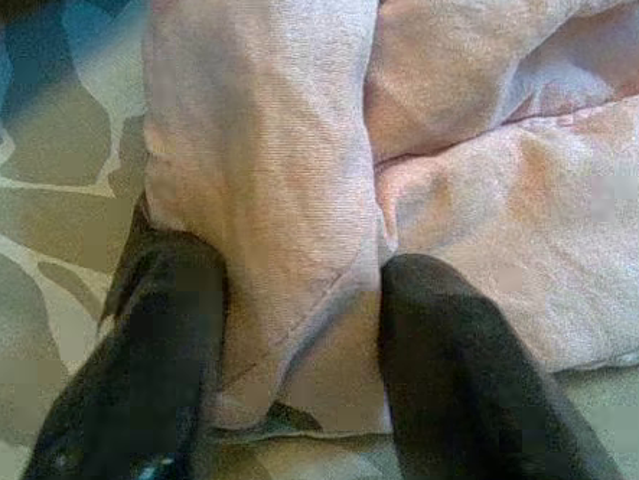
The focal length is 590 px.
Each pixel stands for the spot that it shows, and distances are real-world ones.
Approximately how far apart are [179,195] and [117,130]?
1.8 cm

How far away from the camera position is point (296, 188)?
85 mm

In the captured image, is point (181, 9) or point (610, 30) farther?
point (610, 30)

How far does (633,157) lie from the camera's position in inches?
4.65

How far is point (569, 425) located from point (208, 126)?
0.215 feet

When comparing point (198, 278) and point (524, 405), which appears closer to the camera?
point (524, 405)

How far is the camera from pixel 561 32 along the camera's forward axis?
0.113m

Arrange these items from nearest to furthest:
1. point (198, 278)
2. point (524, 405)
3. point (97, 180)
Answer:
1. point (524, 405)
2. point (198, 278)
3. point (97, 180)

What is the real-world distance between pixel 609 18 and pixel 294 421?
96 millimetres

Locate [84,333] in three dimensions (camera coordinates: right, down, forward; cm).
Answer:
(-4.3, 1.7, 10.2)

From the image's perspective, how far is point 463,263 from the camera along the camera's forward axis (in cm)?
11.0

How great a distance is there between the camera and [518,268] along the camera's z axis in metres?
0.112

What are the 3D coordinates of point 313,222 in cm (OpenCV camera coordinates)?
(-0.1, -0.3, 8.6)

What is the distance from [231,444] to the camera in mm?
96

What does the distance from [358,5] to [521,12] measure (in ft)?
0.098

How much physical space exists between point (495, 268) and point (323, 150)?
0.044m

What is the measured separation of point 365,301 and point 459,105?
4.0 cm

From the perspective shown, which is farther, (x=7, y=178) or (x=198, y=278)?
(x=7, y=178)

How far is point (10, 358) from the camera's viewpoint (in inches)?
4.12

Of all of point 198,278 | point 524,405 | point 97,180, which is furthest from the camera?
point 97,180

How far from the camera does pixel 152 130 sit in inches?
4.04

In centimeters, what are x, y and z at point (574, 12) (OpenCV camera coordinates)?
(4.5, -4.0, 10.6)

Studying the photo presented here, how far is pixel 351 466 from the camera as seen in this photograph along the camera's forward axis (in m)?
0.098
